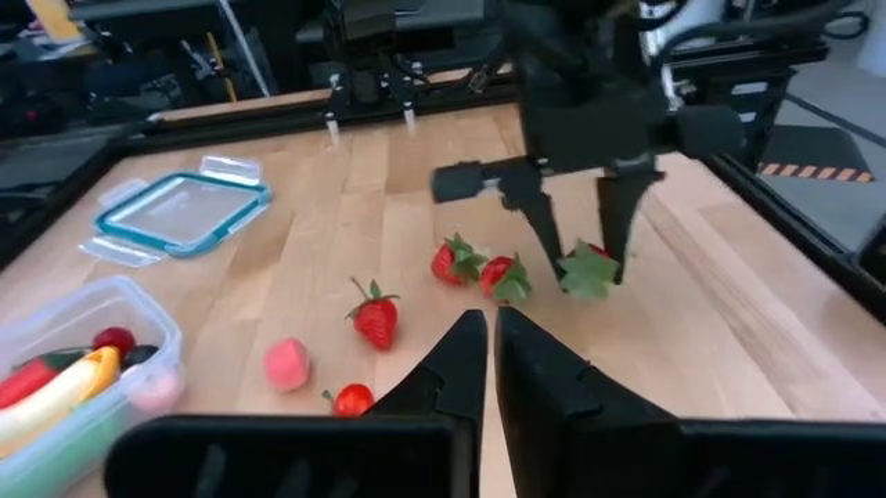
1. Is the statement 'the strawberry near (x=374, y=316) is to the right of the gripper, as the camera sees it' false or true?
false
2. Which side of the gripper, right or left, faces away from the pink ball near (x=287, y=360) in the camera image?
right
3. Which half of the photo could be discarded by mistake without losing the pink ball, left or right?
right
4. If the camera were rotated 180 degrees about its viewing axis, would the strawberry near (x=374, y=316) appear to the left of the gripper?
no
